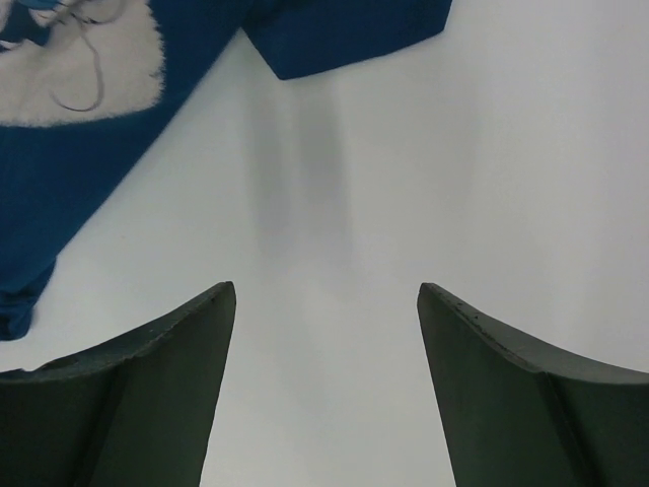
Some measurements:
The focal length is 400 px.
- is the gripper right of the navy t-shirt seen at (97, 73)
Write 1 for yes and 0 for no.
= 1
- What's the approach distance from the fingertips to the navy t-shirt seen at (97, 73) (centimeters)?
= 14.2
